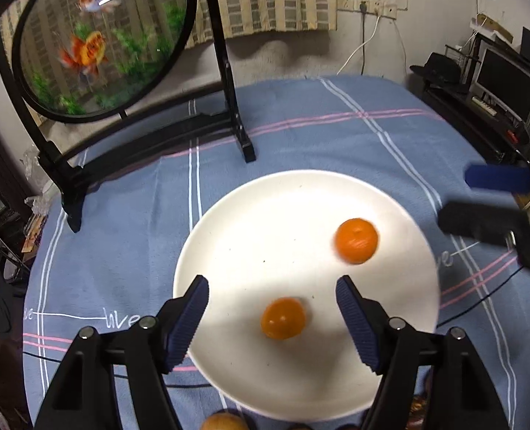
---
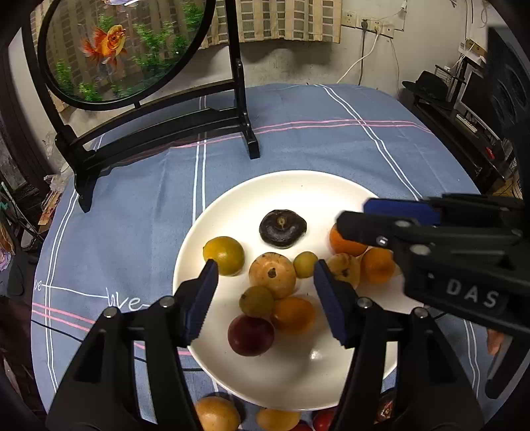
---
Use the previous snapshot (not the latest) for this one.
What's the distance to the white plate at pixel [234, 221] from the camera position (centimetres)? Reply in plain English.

The white plate at pixel [234, 221] sits 24.7 centimeters from the camera.

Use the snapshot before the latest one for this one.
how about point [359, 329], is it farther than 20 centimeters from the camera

no

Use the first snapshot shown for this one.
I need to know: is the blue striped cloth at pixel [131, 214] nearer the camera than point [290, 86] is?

yes

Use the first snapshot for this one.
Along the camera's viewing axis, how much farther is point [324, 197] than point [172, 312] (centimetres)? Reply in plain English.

Along the viewing axis, point [324, 197] lies beyond point [172, 312] by 17.5 centimeters.

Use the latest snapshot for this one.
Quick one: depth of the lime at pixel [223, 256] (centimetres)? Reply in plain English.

The distance from the camera to the lime at pixel [223, 256] is 18.1 centimeters.

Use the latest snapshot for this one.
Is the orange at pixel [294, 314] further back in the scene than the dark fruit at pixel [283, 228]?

no

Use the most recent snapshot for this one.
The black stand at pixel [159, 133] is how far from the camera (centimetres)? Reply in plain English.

The black stand at pixel [159, 133] has a depth from the camera of 30.5 centimeters.

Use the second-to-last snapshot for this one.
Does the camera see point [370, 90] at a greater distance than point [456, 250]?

yes

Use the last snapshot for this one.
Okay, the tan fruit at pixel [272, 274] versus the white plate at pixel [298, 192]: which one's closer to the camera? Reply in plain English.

Of the tan fruit at pixel [272, 274] and the white plate at pixel [298, 192], the lower depth value goes to the tan fruit.

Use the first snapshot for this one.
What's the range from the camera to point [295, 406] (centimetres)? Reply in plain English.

The depth of point [295, 406] is 13.0 centimeters.

